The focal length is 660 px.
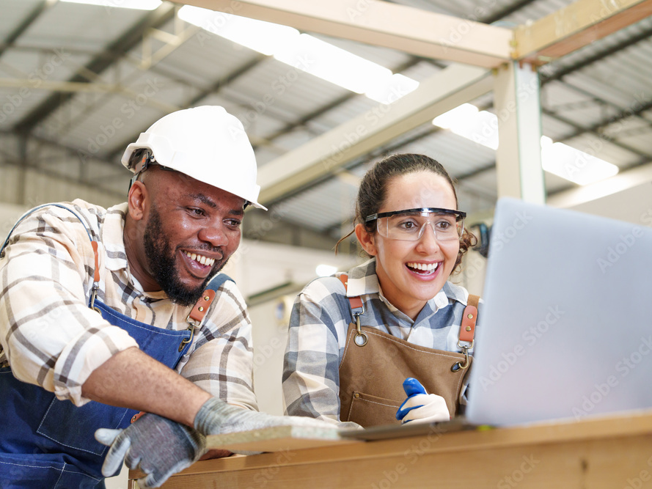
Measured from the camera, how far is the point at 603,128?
28.8 ft

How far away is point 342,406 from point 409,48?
1411 mm

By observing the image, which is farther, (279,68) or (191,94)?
(191,94)

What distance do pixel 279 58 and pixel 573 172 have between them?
194 inches

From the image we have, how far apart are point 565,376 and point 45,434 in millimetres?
1241

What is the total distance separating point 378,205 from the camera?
1981mm

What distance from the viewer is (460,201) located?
1149 cm

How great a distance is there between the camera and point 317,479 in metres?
1.12

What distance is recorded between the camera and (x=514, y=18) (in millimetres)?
6860

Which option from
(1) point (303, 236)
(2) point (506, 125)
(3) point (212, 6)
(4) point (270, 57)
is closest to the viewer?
(3) point (212, 6)

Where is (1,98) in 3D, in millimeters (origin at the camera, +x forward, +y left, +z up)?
(11244, 5591, 2512)

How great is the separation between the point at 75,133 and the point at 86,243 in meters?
12.6

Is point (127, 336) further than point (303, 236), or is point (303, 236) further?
point (303, 236)

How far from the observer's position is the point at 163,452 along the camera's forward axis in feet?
3.97

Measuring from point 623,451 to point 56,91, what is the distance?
40.9 ft

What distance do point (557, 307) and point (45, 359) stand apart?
0.92 m

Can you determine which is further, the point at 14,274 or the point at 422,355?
the point at 422,355

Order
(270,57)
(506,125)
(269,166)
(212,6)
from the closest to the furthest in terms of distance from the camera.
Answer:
(212,6) → (506,125) → (269,166) → (270,57)

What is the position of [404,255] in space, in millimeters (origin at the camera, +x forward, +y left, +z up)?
(1874, -222, -31)

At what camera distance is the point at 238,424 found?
114 cm

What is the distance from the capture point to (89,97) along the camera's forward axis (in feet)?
37.9

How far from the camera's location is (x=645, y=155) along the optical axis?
30.9 ft

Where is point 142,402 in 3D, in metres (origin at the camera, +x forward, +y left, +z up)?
(1.23, 0.34, -0.30)
